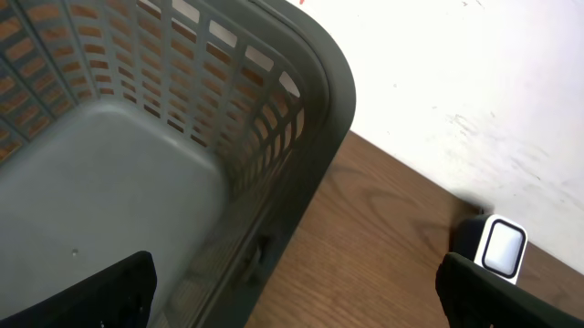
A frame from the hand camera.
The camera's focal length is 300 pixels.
Tell me how much farther the gripper must advance to line up with the grey plastic lattice basket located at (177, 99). (in mm)
274
Lateral offset, tool tip to the grey plastic lattice basket (mm)?
137 to the left
